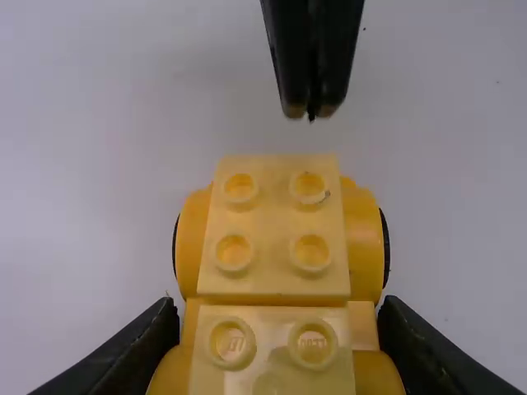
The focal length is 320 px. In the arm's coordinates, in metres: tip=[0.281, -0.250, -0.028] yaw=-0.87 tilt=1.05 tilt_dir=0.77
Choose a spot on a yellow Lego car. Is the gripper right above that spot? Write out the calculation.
Yellow Lego car: at (272, 276)
Going straight down, the gripper lands at: (272, 317)
Error right in the picture ≈ 0.004 m
Error up in the picture ≈ -0.001 m
Picture right, in the arm's axes = (cos(yaw), sin(yaw)) = (cos(-0.87), sin(-0.87)) = (0.645, -0.764)
Picture up, in the arm's axes = (-sin(yaw), cos(yaw)) = (0.764, 0.645)
Move = error right · picture right + error up · picture up = 0.004 · (0.645, -0.764) + (-0.001) · (0.764, 0.645) = (0.002, -0.004) m
Target = tip + move = (0.281, -0.250) + (0.002, -0.004) = (0.283, -0.254) m
Distance to move = √(0.002² + (-0.004)²) = 0.004 m
Lined up (within 0.02 m)? 0.004 < 0.02, so yes
